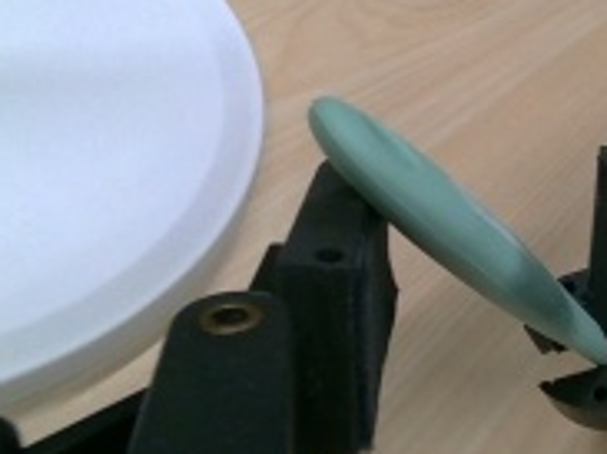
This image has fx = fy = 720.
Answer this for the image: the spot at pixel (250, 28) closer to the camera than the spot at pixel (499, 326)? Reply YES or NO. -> NO
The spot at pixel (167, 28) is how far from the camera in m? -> 0.259
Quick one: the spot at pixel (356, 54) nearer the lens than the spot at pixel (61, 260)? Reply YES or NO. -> NO
